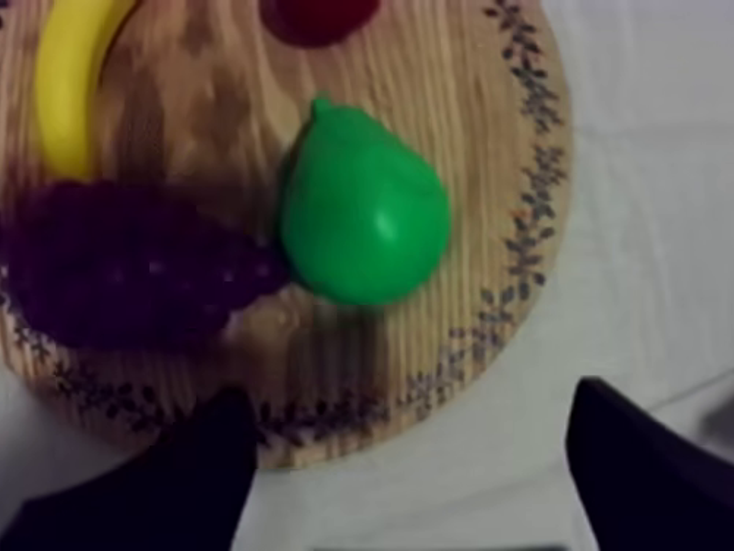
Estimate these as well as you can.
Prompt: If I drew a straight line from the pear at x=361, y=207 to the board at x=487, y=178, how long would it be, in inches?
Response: I'd say 3.9in.

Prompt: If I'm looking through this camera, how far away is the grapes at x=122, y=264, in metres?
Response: Close to 0.198m.

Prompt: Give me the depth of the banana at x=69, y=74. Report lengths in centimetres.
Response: It's about 20.3cm away.

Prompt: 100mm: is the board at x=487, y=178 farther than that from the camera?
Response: yes

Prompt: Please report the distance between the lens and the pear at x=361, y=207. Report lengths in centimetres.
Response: I'd say 21.0cm.

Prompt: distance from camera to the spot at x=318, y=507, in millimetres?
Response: That's 274mm.

